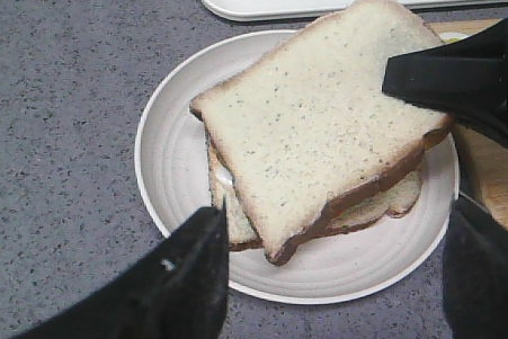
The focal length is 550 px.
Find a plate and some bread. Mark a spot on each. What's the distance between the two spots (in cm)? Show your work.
Plate: at (345, 267), depth ≈ 31.8 cm
Bread: at (309, 137), depth ≈ 30.1 cm
Gap in the image plane ≈ 7.8 cm
Depth gap = 31.8 - 30.1 = 1.7 cm
Straight-line distance = √(gap in the image plane² + depth gap²) = √(7.8² + 1.7²) = 8.0 cm
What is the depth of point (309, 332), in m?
0.30
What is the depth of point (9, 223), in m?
0.31
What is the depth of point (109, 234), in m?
0.31
